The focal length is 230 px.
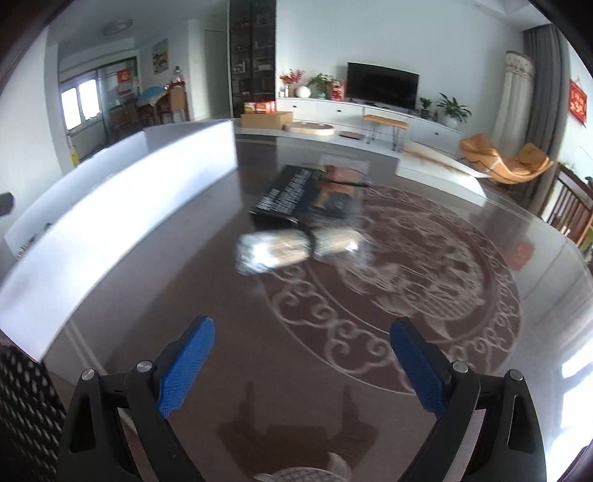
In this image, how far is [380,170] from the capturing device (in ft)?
1.337

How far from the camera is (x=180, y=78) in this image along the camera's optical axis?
278.4 cm

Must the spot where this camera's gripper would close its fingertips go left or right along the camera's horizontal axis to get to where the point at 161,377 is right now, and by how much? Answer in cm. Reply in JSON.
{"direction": "left", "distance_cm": 4.8}

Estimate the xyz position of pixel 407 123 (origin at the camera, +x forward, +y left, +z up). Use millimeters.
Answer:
(2006, -1187, 1450)

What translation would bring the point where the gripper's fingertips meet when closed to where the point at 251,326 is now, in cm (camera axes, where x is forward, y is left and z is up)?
(4.5, 4.0, -2.1)

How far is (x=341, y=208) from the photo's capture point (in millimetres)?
279

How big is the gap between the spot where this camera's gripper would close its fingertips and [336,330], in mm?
58

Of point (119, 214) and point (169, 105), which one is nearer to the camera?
point (119, 214)

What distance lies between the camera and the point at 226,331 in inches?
6.68

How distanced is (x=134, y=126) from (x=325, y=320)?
4878 millimetres

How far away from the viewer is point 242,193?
32.6 cm

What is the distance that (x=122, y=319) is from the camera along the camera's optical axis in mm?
166

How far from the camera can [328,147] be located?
0.497 meters

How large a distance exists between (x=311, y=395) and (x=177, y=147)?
13.96 inches

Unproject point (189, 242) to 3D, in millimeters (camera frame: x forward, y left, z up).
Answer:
(247, 130, 15)

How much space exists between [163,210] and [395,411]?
359 mm

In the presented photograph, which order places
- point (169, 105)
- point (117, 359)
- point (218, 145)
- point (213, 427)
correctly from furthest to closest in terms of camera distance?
point (169, 105) > point (218, 145) > point (117, 359) > point (213, 427)

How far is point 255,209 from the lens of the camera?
235 millimetres

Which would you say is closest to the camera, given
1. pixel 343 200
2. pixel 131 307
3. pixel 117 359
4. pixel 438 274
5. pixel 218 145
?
pixel 117 359

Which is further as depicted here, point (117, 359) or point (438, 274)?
point (438, 274)

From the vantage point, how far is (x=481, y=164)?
1293 mm

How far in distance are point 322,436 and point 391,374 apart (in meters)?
0.069

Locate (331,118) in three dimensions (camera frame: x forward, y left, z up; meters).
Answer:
(2.391, -0.380, 1.651)

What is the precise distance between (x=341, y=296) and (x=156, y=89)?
459.1 centimetres

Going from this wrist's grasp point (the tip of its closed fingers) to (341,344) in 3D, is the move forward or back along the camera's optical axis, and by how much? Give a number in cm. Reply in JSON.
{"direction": "forward", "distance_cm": 3.5}

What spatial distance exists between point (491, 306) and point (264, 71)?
3.406 meters
